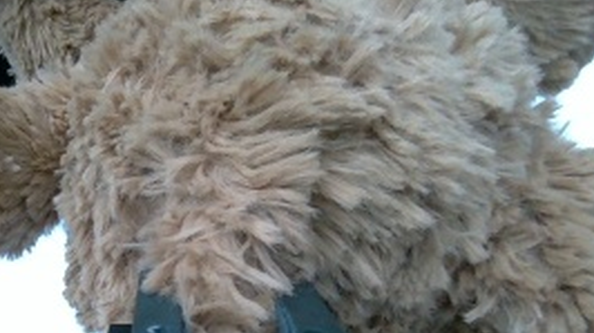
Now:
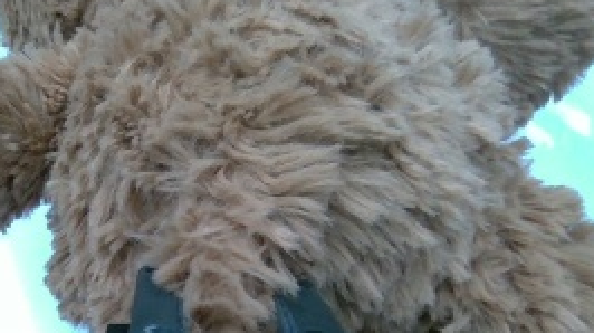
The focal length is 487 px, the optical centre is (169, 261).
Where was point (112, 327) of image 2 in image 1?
on the gripper
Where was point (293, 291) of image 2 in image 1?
moved
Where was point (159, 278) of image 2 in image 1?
moved
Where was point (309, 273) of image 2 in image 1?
moved
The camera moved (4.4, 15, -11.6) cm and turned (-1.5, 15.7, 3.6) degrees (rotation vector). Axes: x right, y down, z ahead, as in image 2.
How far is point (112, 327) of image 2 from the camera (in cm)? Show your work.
In image 1: it moves with the camera, so can't triangulate
Depth by eye ≈ 8.7 cm
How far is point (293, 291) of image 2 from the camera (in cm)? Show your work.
In image 1: it moved, so can't triangulate
Depth by eye ≈ 8.7 cm
